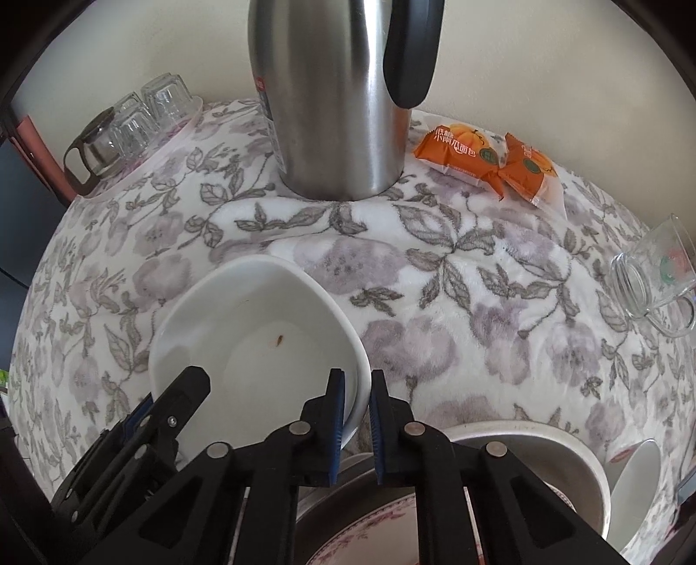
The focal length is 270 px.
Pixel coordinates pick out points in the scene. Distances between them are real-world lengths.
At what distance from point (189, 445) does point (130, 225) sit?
10.17 inches

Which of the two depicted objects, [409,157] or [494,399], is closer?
[494,399]

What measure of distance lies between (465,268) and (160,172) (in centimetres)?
38.3

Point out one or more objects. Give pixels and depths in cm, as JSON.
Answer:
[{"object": "grey floral fleece cloth", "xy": [479, 304], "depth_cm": 18.5}, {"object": "pink-flowered plate", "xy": [370, 530], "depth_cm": 10.4}]

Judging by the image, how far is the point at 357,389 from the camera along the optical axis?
4.32 inches

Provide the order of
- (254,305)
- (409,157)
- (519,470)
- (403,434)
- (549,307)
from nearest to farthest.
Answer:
1. (519,470)
2. (403,434)
3. (254,305)
4. (549,307)
5. (409,157)

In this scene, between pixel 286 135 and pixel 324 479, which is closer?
pixel 324 479

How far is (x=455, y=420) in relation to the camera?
15.9 cm

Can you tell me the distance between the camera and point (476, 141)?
0.204 m

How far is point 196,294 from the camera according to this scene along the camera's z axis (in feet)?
0.415

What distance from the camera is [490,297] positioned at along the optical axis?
0.612ft

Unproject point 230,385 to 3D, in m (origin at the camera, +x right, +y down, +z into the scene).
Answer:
(-0.083, 0.053, 0.162)

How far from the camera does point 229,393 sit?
160mm

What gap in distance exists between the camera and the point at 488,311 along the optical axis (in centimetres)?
18.4

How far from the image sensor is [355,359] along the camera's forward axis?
0.114 metres

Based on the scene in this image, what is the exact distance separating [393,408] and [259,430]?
0.107 meters

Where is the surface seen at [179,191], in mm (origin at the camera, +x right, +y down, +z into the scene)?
(-200, -133, 238)

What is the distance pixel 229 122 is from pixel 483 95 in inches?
14.11
